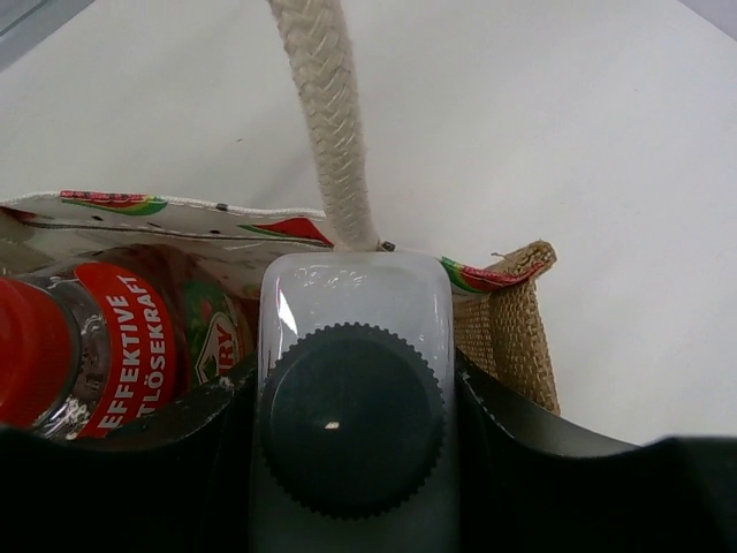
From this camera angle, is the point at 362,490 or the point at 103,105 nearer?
the point at 362,490

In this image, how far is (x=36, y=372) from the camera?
78 millimetres

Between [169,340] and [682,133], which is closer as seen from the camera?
[169,340]

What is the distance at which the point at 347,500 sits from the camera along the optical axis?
83 millimetres

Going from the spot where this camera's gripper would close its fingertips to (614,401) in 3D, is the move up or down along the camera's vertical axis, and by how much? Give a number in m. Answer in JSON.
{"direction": "down", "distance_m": 0.048}

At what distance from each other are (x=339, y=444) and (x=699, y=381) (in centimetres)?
26.0

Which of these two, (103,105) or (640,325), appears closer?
(640,325)

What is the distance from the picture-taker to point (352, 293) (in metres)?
0.106

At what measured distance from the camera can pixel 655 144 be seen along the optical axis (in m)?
0.287

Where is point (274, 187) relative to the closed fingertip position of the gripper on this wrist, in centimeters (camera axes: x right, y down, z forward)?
(-5.5, -7.9, 13.4)

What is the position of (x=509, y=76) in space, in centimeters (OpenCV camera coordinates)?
(9.4, -13.6, 29.9)

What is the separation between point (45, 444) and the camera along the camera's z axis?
3.8 centimetres

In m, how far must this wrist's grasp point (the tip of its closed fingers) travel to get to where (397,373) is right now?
0.061

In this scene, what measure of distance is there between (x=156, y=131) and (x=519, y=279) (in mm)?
265

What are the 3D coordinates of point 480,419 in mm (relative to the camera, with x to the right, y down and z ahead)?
(20, 25, 81)

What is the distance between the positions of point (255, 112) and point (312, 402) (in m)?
0.256

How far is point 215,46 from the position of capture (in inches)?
12.06

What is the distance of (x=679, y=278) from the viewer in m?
0.268

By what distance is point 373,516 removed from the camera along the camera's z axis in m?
0.089

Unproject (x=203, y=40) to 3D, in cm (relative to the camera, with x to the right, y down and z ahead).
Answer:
(-11.4, -16.5, 30.7)

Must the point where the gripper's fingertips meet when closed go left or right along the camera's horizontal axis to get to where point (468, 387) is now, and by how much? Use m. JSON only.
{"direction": "right", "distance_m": 0.025}

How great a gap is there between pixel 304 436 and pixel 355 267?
4.1 cm

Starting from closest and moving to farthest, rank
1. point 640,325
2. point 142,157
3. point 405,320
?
1. point 405,320
2. point 640,325
3. point 142,157

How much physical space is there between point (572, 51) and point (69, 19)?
1.149ft

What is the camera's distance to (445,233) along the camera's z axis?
10.85 inches

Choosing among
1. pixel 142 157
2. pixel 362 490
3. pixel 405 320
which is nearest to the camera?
pixel 362 490

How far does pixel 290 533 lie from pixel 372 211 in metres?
0.212
